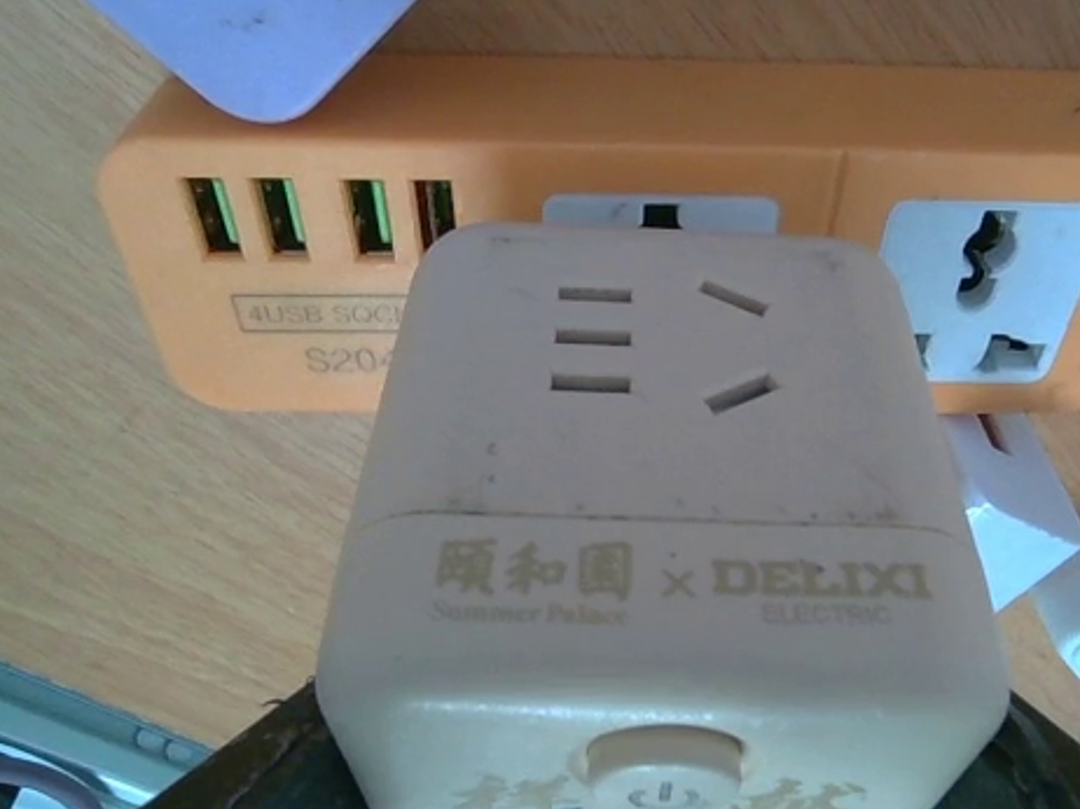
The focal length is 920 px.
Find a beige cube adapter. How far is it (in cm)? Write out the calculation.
Position in the image: (655, 524)
Endpoints: (342, 559), (978, 559)
Size in pixels = 978 - 342 = 636 px
Actual size ≈ 5.4 cm
Distance = focal length * actual size / size in pixels = 920 * 5.4 / 636 = 7.8 cm
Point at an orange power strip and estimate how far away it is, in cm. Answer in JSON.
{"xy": [611, 153], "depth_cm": 12.4}
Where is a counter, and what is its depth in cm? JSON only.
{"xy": [97, 503], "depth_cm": 20.6}
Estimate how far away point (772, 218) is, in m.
0.132
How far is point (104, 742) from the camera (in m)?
0.269
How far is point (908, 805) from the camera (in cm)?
8.1
